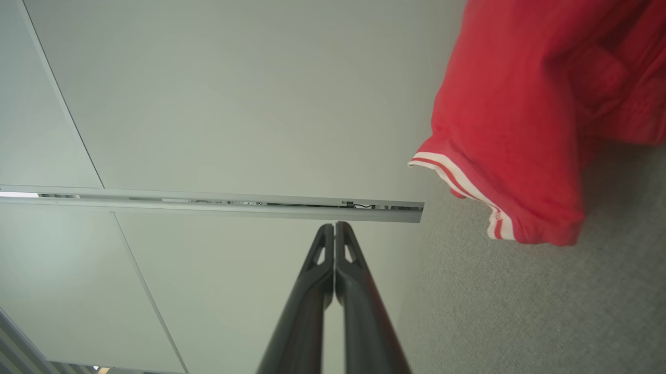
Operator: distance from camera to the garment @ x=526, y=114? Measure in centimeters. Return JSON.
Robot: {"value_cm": 12.2}
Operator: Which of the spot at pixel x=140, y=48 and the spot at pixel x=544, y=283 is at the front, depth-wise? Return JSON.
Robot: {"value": "spot at pixel x=544, y=283"}
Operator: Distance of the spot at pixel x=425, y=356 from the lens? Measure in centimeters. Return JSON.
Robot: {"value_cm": 37.9}
